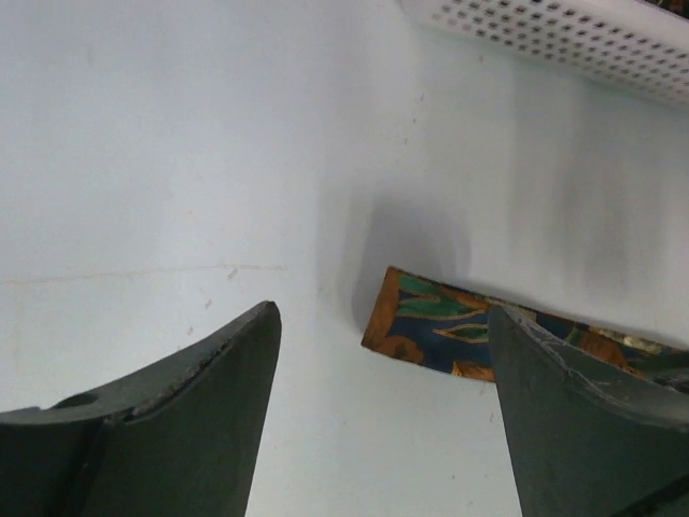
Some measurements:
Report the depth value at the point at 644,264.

Looks like 0.327 meters.

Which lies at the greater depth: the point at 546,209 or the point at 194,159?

The point at 546,209 is the farther one.

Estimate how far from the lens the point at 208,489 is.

Maybe 0.095 meters.

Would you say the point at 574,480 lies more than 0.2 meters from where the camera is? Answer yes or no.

no

